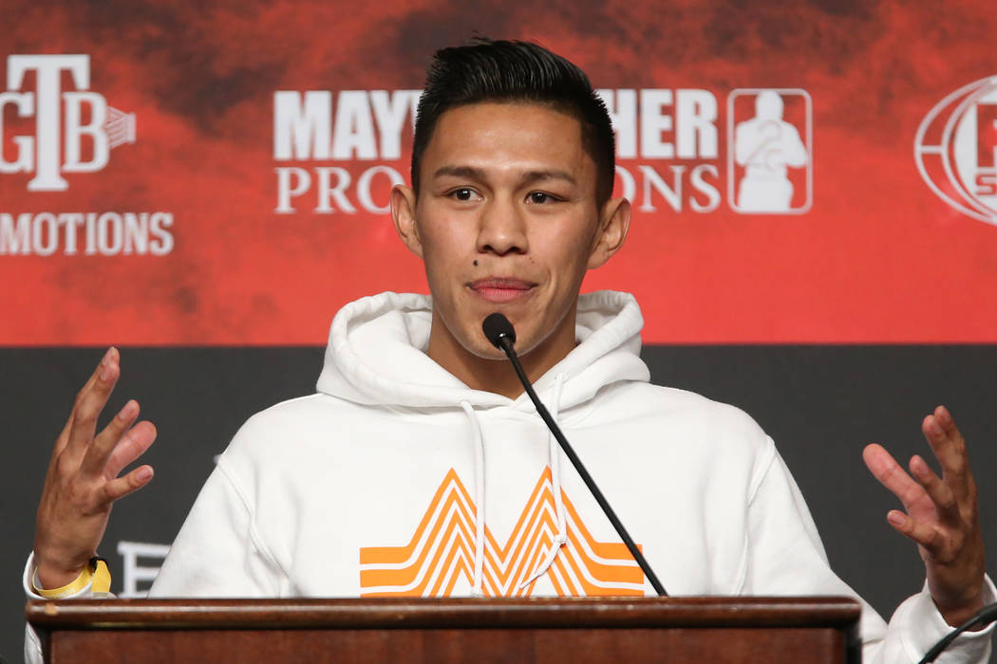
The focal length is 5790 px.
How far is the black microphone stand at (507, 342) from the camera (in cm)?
452.0
